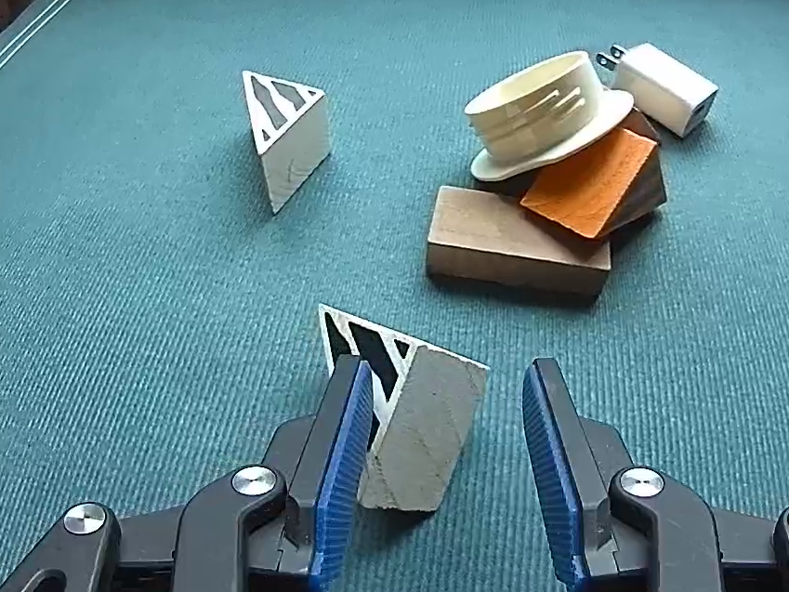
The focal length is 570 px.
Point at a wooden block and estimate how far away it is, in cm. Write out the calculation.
Position in the image: (480, 237)
Edge pixels: (430, 228), (610, 255)
Apparent size = sqrt((610 - 430)^2 + (255 - 228)^2) = 182 px
True size: about 5.9 cm
Distance from the camera = focal length * true size / apparent size = 570 * 5.9 / 182 = 18.5 cm
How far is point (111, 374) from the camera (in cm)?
15.6
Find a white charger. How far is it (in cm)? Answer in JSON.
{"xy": [666, 90], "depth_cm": 23.7}
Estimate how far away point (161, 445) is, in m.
0.14
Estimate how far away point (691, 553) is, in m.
0.06
